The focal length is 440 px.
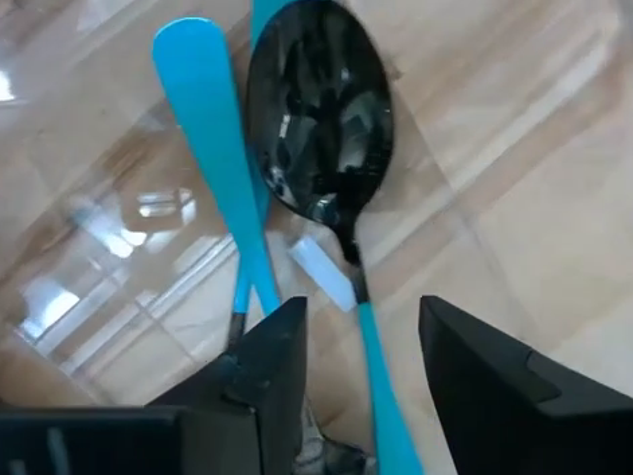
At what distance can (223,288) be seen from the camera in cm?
15.5

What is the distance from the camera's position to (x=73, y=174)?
0.441ft

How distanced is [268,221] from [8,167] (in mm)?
79

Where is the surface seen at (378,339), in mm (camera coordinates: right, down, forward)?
(24, 40, 168)

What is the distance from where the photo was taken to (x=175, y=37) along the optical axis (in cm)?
12.3

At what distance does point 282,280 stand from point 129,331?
5.7 cm

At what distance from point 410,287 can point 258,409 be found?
11.6 centimetres

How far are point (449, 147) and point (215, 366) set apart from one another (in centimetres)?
11.2

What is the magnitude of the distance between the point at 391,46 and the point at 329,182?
0.047 m

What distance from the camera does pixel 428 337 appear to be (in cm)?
9.7

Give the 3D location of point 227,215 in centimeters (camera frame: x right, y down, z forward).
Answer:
(-2.9, -0.7, 14.3)

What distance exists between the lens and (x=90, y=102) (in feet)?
0.420

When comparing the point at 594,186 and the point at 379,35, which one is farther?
the point at 594,186

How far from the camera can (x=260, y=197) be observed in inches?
5.66

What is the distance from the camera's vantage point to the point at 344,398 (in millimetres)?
179

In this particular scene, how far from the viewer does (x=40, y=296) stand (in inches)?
5.77

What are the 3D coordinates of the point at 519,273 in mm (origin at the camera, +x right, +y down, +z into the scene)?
(81, 14, 170)

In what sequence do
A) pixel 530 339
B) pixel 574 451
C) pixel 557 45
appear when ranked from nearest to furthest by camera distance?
pixel 574 451 < pixel 557 45 < pixel 530 339

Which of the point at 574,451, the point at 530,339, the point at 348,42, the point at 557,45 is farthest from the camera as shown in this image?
the point at 530,339

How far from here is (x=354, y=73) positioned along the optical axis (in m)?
0.120

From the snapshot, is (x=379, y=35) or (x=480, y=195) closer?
(x=379, y=35)

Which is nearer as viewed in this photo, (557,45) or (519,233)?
(557,45)

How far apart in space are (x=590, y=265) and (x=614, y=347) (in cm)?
4.9
